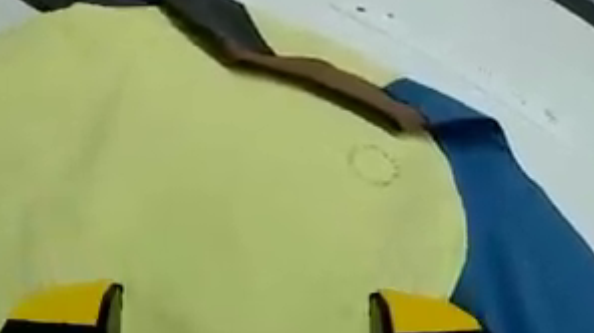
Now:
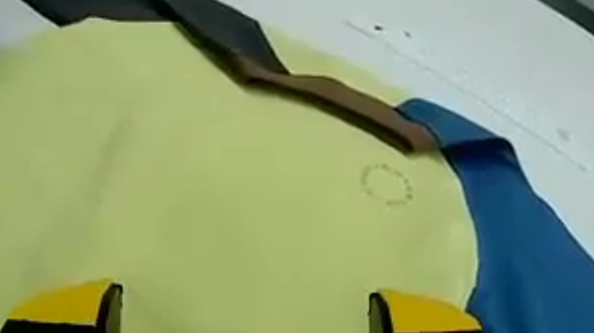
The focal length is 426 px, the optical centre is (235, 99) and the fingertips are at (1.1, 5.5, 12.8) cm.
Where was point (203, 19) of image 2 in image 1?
[189, 3]
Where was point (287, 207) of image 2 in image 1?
[275, 188]
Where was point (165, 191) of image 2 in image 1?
[153, 175]
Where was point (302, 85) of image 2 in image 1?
[288, 66]
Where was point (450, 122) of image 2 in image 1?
[437, 102]
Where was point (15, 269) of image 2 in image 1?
[4, 256]
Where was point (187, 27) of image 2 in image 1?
[173, 11]
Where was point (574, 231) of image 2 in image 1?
[564, 210]
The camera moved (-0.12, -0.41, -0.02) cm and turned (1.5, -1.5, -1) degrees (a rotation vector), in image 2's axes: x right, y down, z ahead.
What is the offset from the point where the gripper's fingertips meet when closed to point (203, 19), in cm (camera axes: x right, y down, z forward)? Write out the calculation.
Match in image 1: (189, 3)
Lens distortion: small
With the camera's turn undone = (189, 3) rotated by (-1.5, 1.5, 1) degrees = (202, 14)
Disparity in y = 14 - 19 = -5 px, too small to triangulate
Estimated depth ≈ 33.2 cm
Right of the camera ≈ -2.5 cm
Down from the camera ≈ -6.4 cm
Offset = (right, down, depth) - fingertips = (-2.5, -6.4, 33.2) - (1.1, 5.5, 12.8) = (-3.6, -11.9, 20.4) cm
Between the fingers? no
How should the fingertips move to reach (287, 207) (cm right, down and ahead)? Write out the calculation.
Match in image 1: (275, 188)
Lens distortion: small
With the camera's turn undone = (275, 188) rotated by (-1.5, 1.5, 1) degrees = (285, 201)
Disparity in y = 201 - 207 = -6 px, too small to triangulate
Estimated depth ≈ 21.7 cm
Right of the camera ≈ 2.8 cm
Down from the camera ≈ 5.7 cm
Offset = (right, down, depth) - fingertips = (2.8, 5.7, 21.7) - (1.1, 5.5, 12.8) = (1.7, 0.2, 8.9) cm
Between the fingers? no
